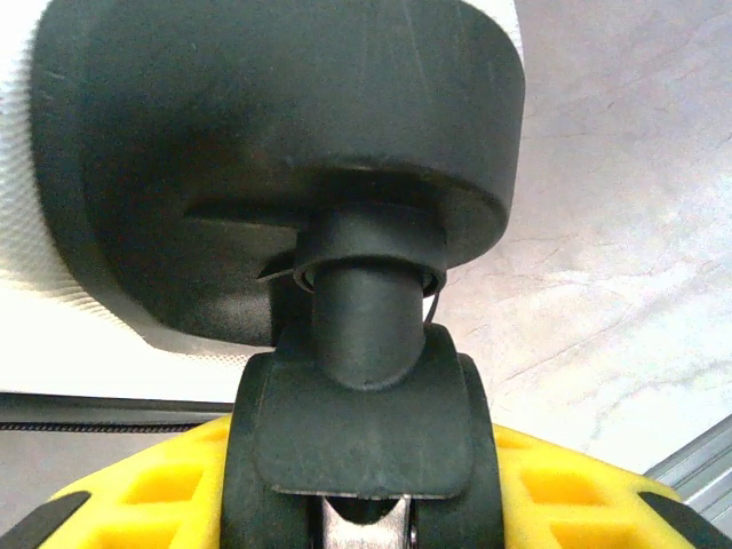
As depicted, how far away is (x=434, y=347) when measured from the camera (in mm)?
72

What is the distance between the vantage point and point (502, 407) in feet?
0.94

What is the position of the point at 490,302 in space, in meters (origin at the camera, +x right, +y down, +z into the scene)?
(0.088, 0.018, 0.304)

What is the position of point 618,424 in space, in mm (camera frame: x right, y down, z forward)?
(173, 100, 297)

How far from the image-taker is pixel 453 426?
63mm

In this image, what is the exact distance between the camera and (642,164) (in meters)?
0.36

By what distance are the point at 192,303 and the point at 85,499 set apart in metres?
0.04

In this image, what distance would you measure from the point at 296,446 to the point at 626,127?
1.329 ft

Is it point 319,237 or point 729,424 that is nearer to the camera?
point 319,237

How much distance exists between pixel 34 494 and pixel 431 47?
0.946 ft

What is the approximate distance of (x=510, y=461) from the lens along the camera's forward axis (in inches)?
2.80

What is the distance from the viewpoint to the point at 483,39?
0.07 metres

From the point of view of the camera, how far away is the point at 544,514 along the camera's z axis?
0.06m

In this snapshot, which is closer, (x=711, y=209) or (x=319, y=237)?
(x=319, y=237)

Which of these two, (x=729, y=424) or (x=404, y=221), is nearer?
(x=404, y=221)

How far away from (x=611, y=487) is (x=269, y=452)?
0.05 meters

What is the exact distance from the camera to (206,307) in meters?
0.09

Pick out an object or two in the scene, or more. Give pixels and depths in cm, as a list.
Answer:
- castor wheel (360, 423): 6.3 cm
